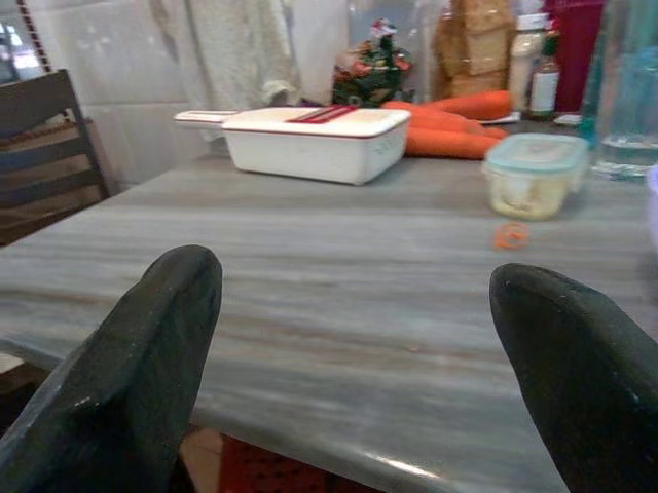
Looking through the camera, point <524, 156> is about 323 millimeters away.
Looking through the camera, point <472, 386> is about 189 millimeters away.
Looking through the camera, point <225, 416> is about 189 millimeters away.
Looking through the camera, point <336, 31> is about 773 millimeters away.
